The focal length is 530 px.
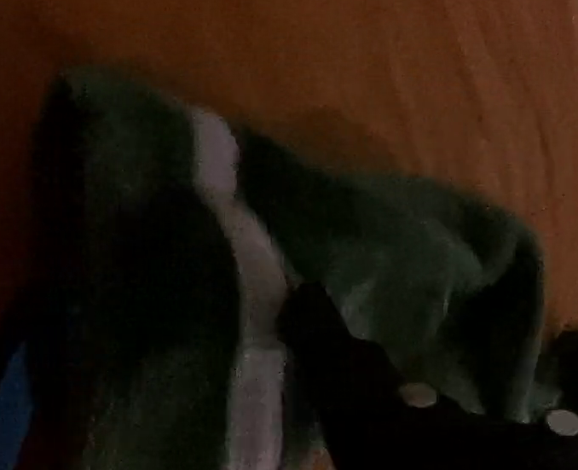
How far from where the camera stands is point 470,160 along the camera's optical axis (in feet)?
1.054

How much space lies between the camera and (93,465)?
104mm

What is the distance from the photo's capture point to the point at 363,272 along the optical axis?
0.636 ft

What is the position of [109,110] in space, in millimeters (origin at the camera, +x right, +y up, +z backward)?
(-45, 31, -124)

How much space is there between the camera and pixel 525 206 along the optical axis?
1.373 ft

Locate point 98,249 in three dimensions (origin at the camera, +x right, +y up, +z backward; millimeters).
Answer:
(-44, -4, -116)

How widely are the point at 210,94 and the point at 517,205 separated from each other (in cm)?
31.9

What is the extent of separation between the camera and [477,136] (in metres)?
0.329

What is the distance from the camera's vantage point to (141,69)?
14.7cm

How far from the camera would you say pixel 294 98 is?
0.642ft

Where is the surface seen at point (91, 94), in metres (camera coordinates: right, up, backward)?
(-0.050, 0.036, -0.123)

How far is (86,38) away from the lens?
0.133 metres

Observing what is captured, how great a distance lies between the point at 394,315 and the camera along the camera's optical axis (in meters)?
0.217
